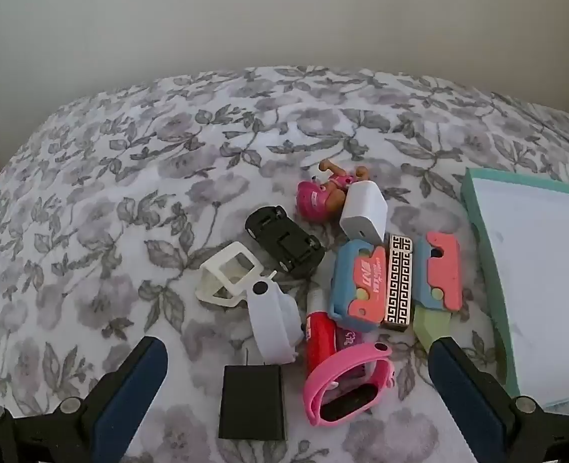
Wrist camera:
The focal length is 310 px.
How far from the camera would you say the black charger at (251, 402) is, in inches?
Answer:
Approx. 6.5 inches.
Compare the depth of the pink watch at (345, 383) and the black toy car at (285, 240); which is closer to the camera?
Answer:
The pink watch.
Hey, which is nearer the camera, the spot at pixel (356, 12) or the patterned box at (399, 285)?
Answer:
The patterned box at (399, 285).
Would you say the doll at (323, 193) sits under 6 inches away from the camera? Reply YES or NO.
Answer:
NO.
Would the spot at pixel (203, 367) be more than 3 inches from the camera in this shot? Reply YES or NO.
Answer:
YES.
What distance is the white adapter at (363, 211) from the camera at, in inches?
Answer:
Approx. 8.9 inches.
